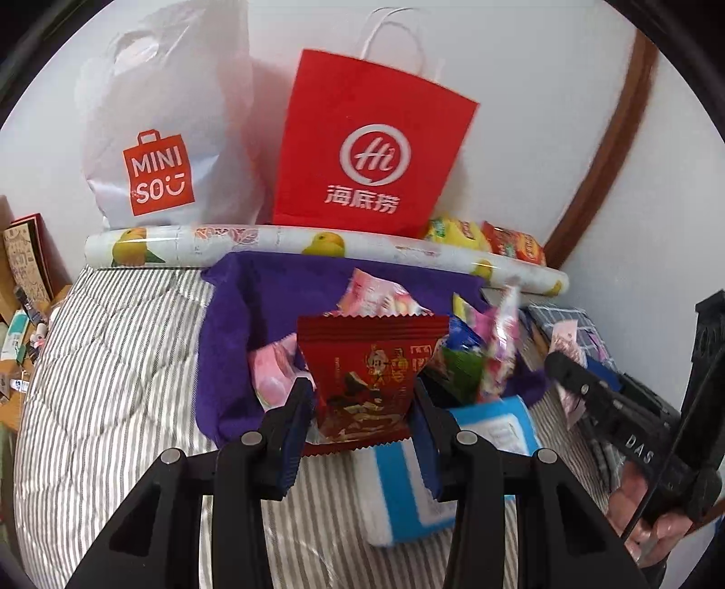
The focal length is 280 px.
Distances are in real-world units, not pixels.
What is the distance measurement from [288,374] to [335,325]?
0.142 metres

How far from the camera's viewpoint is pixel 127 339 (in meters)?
0.215

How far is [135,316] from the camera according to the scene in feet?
0.770

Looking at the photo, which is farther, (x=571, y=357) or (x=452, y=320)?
(x=452, y=320)

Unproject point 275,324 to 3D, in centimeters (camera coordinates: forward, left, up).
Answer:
(27.8, 8.4, -1.0)

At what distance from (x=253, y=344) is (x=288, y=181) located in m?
0.204

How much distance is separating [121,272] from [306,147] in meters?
0.285

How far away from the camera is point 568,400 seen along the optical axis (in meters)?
0.142

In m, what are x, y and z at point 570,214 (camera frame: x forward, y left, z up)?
(0.530, -0.553, 0.261)

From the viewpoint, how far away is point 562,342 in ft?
0.493

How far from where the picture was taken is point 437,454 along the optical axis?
71mm

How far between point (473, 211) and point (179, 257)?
1.765ft

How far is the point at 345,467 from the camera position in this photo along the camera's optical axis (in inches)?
7.93

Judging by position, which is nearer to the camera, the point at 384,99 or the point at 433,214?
the point at 384,99

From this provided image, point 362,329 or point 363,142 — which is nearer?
point 362,329

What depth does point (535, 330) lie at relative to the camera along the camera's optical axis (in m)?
0.384

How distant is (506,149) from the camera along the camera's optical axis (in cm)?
41.6
